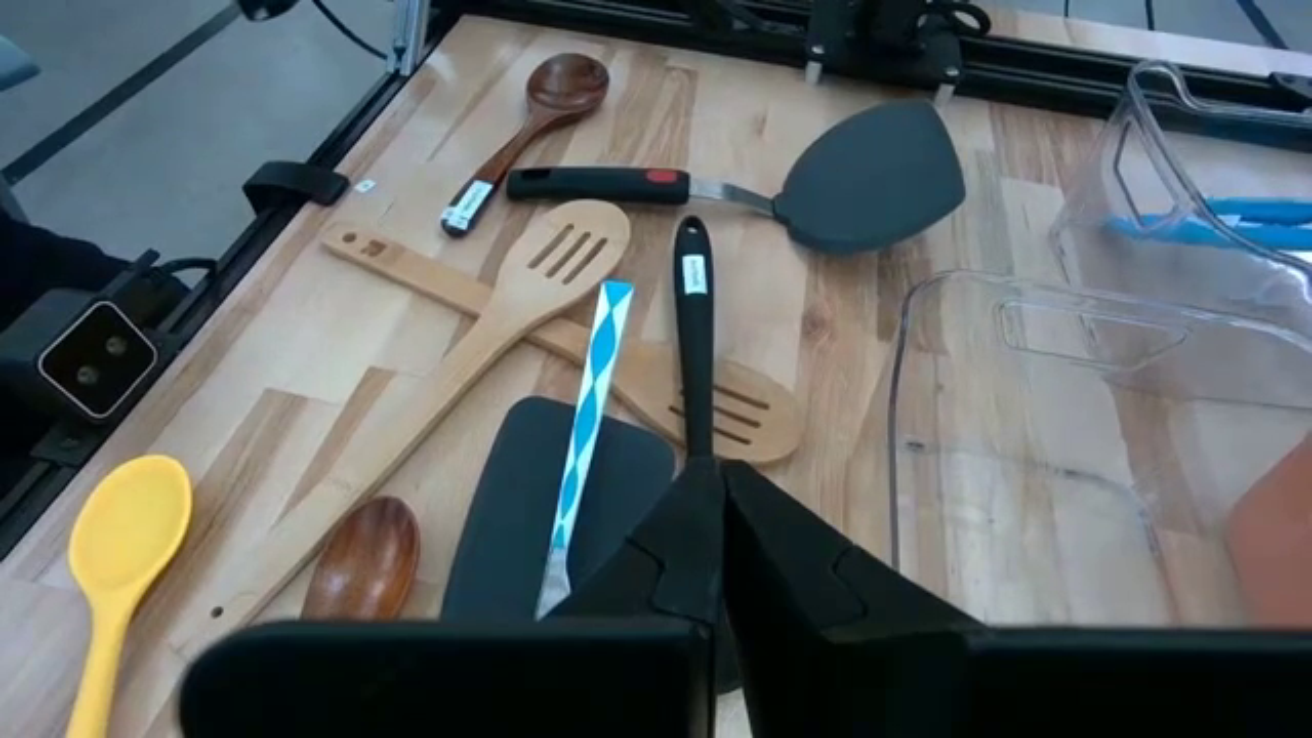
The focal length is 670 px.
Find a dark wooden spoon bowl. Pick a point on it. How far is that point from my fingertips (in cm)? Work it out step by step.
Where the fingertips would meet: at (722, 484), depth ≈ 10.9 cm
Dark wooden spoon bowl: at (365, 566), depth ≈ 27.1 cm
Forward = object depth − fingertip depth = 27.1 − 10.9 = 16.2 cm
Right of the fingertips ≈ -12.9 cm
Down from the fingertips ≈ 6.1 cm
Distance = √(forward² + right² + down²) = √(16.2² + (-12.9)² + 6.1²) = 21.6 cm
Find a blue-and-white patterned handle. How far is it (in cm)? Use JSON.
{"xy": [618, 290], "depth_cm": 30.2}
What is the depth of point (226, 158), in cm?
176.8
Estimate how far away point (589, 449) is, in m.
0.275
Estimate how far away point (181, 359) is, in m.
0.345
